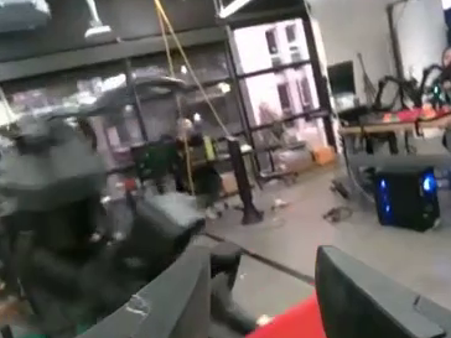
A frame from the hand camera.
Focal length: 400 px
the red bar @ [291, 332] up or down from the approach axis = down
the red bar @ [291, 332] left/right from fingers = 3 cm right
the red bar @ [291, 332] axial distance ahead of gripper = 12 cm
